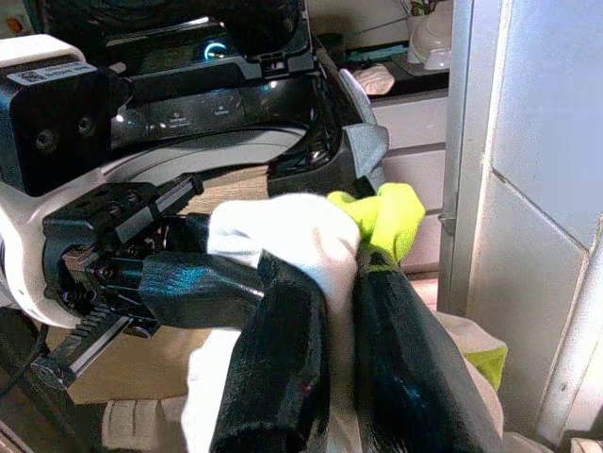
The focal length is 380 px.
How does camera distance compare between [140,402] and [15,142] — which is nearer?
[15,142]

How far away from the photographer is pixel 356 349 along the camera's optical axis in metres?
0.07

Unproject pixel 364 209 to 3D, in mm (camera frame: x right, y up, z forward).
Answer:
(16, 3, 98)

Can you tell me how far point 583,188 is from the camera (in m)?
0.19

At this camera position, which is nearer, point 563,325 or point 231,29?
point 563,325

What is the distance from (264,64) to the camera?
0.60 meters

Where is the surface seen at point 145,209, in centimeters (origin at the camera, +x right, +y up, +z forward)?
(-6.2, 0.5, 15.1)

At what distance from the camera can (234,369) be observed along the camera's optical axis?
0.06m

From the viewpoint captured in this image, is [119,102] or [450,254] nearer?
[119,102]

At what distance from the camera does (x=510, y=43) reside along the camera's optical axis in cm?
21.6

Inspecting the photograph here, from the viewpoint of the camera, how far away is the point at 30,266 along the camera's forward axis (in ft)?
0.45

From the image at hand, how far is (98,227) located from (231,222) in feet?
0.18

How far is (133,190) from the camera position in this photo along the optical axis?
153mm

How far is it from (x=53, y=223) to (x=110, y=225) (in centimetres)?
1.9

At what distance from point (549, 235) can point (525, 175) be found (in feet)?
0.13

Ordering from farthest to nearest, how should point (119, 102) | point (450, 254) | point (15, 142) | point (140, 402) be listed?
point (140, 402)
point (450, 254)
point (119, 102)
point (15, 142)

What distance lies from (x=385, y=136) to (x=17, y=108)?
33.5 cm

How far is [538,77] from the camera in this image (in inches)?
7.93

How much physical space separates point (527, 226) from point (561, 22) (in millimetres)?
127

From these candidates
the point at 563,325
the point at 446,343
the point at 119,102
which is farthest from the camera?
the point at 563,325

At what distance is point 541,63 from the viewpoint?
0.645 feet

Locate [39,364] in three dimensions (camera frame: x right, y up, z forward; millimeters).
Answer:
(-87, -47, 126)

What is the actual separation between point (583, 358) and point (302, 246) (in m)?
0.25
